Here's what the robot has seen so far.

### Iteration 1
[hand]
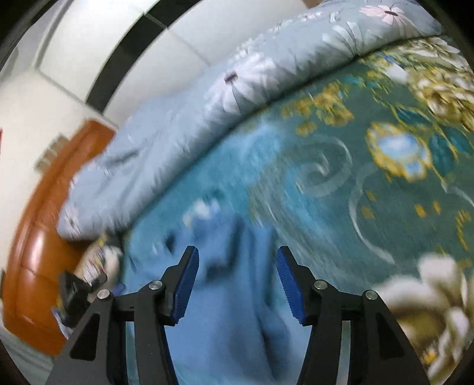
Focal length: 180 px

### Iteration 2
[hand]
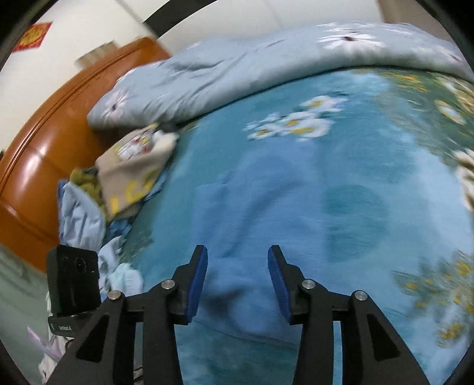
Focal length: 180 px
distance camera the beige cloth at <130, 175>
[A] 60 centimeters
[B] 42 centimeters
B
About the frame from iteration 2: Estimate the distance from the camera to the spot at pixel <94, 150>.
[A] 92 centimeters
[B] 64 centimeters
B
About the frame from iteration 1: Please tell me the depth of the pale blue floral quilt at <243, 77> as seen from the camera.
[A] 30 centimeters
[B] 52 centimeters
A
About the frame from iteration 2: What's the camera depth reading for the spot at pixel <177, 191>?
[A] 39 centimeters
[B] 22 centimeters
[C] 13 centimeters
A
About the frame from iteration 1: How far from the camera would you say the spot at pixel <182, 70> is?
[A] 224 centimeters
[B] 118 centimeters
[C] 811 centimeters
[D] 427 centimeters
B
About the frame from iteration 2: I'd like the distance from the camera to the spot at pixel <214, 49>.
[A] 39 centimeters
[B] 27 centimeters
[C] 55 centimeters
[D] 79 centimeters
D
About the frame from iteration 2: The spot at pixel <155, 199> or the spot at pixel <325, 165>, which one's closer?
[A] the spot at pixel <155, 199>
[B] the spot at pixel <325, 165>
B
